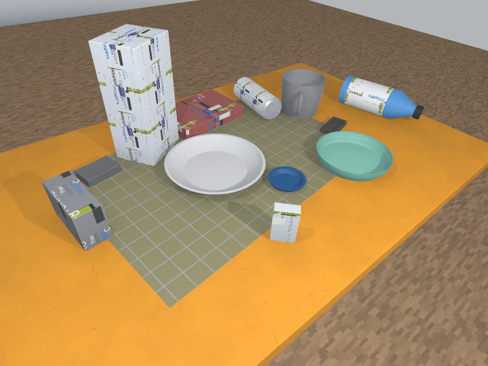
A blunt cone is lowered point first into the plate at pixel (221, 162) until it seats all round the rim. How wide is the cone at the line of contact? Approx. 0.171 m
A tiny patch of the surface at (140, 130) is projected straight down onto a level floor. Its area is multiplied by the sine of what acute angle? Approx. 0 degrees
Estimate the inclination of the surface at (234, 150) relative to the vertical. Approx. 60 degrees
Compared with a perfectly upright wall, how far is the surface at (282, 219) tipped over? Approx. 0 degrees
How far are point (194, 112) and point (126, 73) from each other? Approx. 0.225 m
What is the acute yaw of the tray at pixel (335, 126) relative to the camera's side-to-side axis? Approx. 53 degrees
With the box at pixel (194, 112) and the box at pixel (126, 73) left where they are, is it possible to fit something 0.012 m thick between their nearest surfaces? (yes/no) No
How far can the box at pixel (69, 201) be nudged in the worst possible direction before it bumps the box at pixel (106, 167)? Approx. 0.031 m
